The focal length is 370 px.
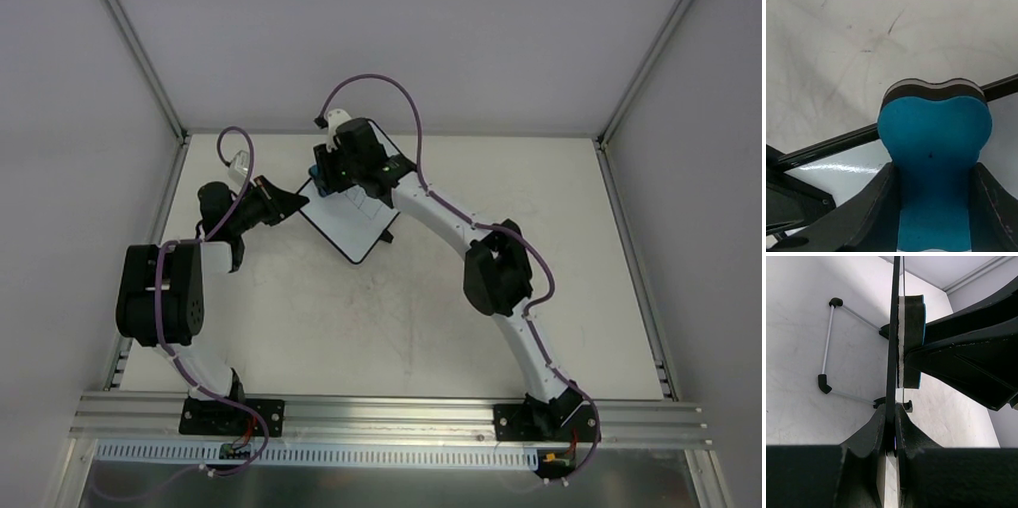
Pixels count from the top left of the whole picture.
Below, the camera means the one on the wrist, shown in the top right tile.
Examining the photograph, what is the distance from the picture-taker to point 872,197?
0.105 meters

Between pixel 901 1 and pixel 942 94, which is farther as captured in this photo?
pixel 901 1

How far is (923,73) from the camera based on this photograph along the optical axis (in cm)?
30.6

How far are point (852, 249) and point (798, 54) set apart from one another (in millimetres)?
305

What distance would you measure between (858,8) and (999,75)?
139 millimetres

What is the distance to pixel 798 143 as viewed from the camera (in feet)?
1.097

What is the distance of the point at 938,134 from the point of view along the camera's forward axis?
128mm

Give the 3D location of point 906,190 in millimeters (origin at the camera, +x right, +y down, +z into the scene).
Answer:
(6, 24, 142)

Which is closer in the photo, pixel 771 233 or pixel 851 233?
pixel 851 233

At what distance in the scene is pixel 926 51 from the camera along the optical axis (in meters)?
0.308

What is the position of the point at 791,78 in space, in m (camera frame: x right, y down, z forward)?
(-0.089, -0.043, 0.347)

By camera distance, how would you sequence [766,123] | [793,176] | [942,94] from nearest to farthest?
[942,94] → [793,176] → [766,123]

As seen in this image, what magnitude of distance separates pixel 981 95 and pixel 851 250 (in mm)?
78

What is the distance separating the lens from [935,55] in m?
0.305

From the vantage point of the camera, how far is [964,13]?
0.992 feet

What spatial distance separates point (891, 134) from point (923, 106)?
0.016m

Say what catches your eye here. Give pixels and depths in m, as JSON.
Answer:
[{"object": "small blue eraser", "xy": [933, 128], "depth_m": 0.128}]

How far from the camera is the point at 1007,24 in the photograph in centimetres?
28.9
